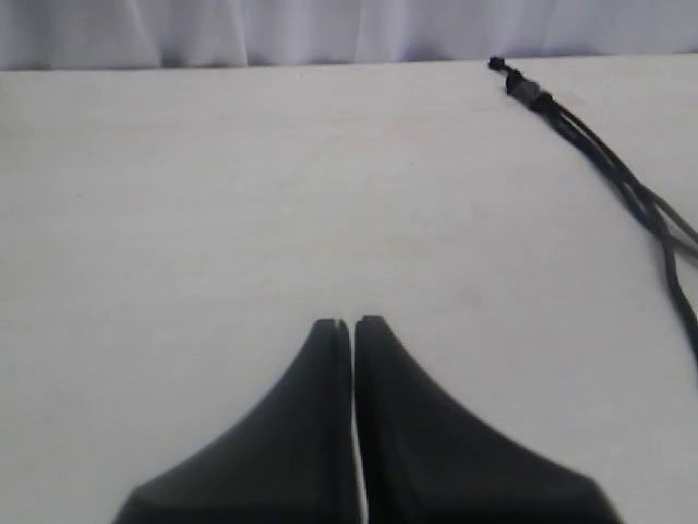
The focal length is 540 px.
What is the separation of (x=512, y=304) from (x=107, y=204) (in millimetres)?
311

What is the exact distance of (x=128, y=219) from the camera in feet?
1.340

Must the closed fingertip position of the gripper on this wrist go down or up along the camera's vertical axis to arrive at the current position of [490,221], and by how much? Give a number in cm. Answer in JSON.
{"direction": "up", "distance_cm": 4.5}

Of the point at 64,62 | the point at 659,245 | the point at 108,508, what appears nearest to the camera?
the point at 108,508

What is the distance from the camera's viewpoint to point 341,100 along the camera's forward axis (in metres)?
0.578

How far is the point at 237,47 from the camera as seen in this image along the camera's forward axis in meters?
0.607

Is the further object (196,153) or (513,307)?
(196,153)

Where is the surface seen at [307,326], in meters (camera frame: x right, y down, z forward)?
(-0.025, 0.056, 0.338)

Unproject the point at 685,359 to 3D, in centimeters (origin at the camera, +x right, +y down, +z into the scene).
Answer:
(20.9, 7.5, 33.6)

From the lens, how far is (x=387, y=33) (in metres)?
0.637

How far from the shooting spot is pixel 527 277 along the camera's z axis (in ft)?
1.260

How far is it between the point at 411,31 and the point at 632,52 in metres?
0.313

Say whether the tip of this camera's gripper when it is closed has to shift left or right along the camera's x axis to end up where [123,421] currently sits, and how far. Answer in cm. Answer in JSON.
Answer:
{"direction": "left", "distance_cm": 11.8}

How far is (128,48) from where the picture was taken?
0.588 m

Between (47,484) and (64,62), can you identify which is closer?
(47,484)

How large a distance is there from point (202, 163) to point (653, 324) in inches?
14.52

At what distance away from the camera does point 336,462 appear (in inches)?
2.48

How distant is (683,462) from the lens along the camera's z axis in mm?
283

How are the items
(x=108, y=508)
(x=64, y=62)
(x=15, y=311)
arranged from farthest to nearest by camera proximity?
(x=64, y=62) > (x=15, y=311) > (x=108, y=508)

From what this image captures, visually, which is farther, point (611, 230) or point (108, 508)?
point (611, 230)

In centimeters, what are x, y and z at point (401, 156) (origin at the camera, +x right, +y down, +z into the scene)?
(5.1, -7.5, 49.9)

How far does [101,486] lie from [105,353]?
0.081m

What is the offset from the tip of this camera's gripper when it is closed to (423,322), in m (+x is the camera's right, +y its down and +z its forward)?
(0.048, 0.023, 0.227)

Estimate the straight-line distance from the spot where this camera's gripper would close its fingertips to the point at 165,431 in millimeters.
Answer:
198

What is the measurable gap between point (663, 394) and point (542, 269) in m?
0.111

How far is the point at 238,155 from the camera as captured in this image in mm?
485

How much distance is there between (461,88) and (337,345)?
566mm
